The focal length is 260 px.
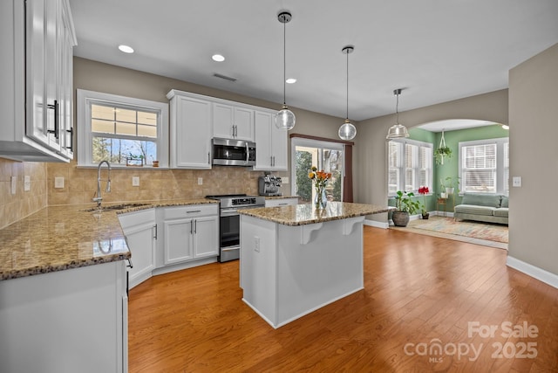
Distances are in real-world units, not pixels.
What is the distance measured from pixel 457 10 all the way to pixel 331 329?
3032 mm

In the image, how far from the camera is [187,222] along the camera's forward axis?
3367mm

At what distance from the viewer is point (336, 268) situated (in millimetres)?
2549

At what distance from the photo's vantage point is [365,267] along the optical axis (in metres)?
3.45

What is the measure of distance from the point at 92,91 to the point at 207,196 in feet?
6.56

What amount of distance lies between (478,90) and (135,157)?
5595 millimetres

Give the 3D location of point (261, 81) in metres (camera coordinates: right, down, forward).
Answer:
(-0.26, -1.63, 3.97)

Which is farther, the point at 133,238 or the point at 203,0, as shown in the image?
the point at 133,238

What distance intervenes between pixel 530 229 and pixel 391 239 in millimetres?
2072

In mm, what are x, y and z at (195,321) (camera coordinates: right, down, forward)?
(-708, 1148, 2170)

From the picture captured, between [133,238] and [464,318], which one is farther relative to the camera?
[133,238]

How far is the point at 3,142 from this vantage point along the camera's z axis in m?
1.02

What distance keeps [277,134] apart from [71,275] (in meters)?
3.95

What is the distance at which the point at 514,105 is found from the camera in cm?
343

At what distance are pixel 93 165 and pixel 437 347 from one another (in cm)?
395

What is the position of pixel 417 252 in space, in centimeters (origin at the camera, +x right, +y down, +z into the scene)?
(223, 107, 411)

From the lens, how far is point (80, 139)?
3.12m

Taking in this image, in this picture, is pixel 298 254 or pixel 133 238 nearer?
pixel 298 254

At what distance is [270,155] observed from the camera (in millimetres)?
4574

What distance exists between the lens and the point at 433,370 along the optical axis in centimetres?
162

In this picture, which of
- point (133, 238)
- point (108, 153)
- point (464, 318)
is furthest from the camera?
point (108, 153)

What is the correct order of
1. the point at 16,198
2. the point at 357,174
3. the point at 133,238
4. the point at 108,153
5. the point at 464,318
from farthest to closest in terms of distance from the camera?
the point at 357,174 → the point at 108,153 → the point at 133,238 → the point at 464,318 → the point at 16,198

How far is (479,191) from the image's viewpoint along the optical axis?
743cm
